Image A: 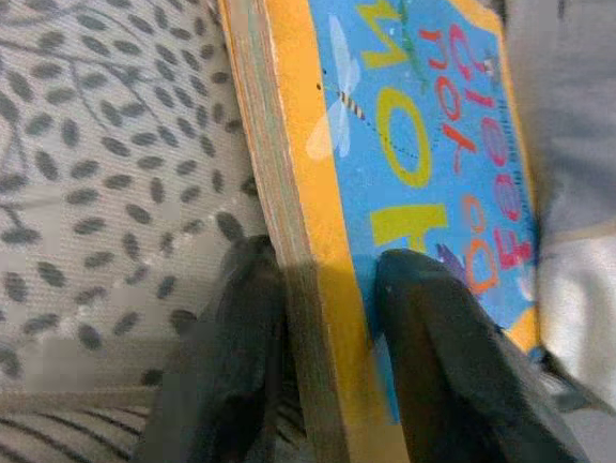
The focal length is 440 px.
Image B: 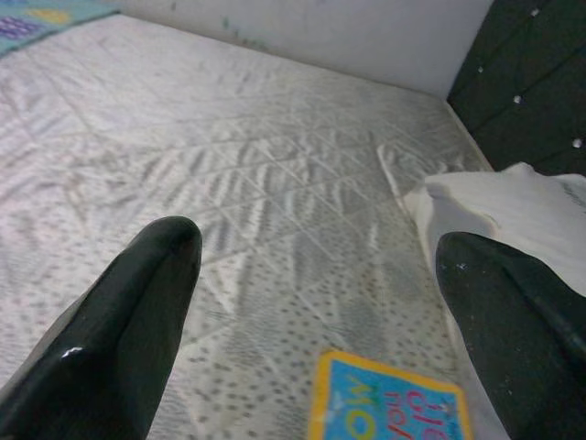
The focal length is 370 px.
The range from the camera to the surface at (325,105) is 106.2 centimetres.
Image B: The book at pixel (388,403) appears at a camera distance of 42.3 centimetres.
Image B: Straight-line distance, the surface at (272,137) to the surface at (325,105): 28.9 centimetres.
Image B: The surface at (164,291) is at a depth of 7.6 centimetres.
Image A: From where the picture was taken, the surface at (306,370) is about 9.0 centimetres away.
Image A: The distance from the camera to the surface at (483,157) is 18.3 centimetres.
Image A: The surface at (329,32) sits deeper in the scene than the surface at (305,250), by 2.0 centimetres.
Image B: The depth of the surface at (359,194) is 74.9 centimetres.
